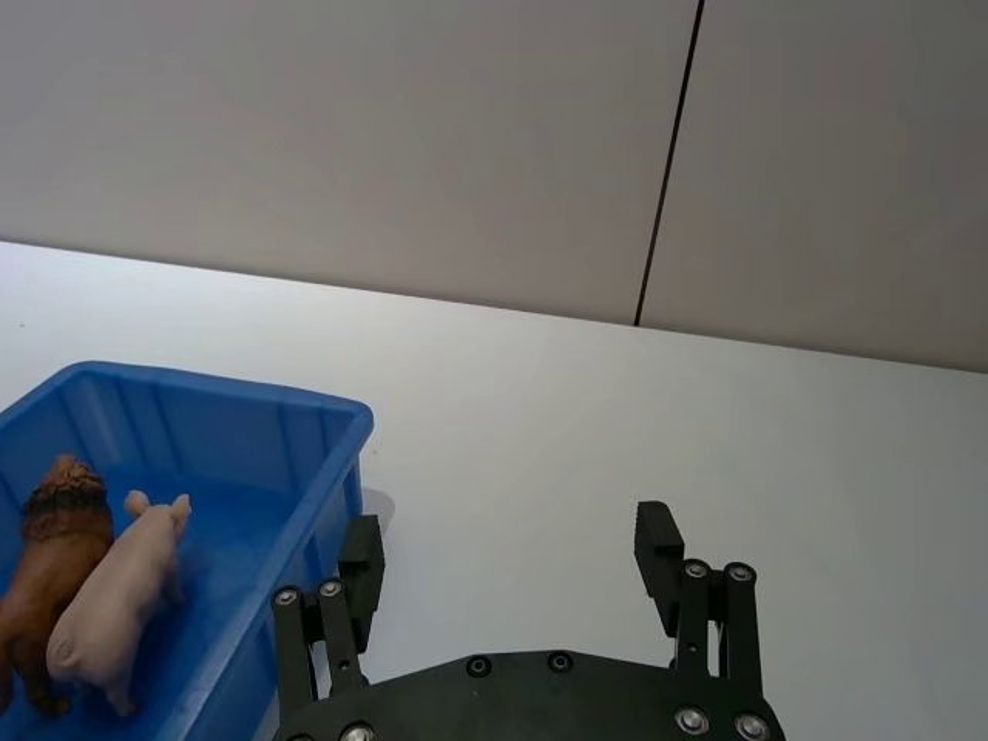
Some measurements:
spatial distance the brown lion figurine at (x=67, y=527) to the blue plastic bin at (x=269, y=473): 4.1 inches
